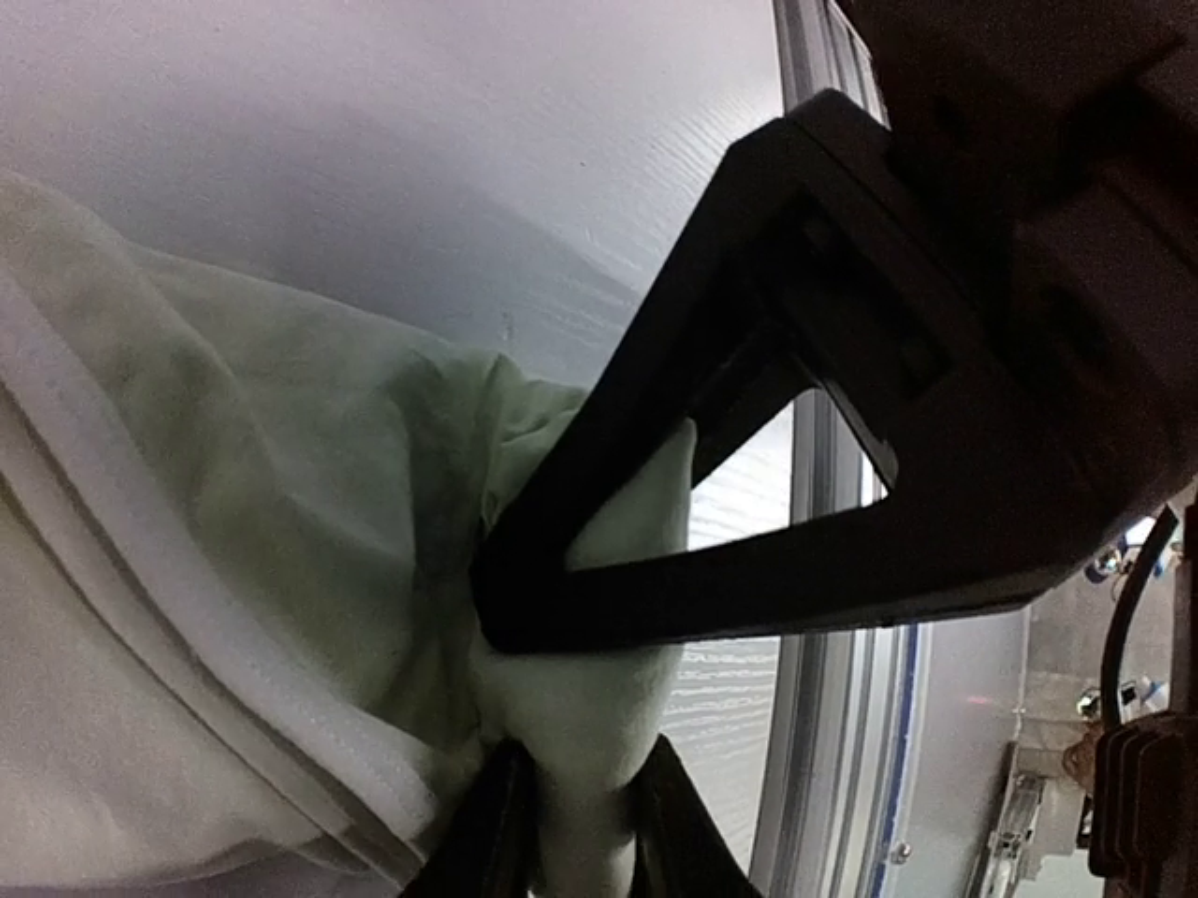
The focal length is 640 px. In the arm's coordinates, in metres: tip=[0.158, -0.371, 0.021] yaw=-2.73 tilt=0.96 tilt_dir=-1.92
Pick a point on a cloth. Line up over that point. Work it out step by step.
Cloth: at (251, 468)
Spot straight below the gripper: (521, 747)
Error right in the picture ≈ -0.048 m
Error up in the picture ≈ 0.045 m
Picture right, in the arm's axes = (cos(yaw), sin(yaw)) = (cos(-2.73), sin(-2.73)) = (-0.916, -0.400)
Picture up, in the arm's axes = (-sin(yaw), cos(yaw)) = (0.400, -0.916)
Move = error right × picture right + error up × picture up = -0.048 × (-0.916, -0.400) + 0.045 × (0.400, -0.916) = (0.062, -0.022) m
Target = tip + move = (0.158, -0.371) + (0.062, -0.022) = (0.220, -0.393) m
Length of the move = √(0.062² + (-0.022)²) = 0.066 m
Lined up before moving (within 0.02 m)? 0.066 ≥ 0.02, so no
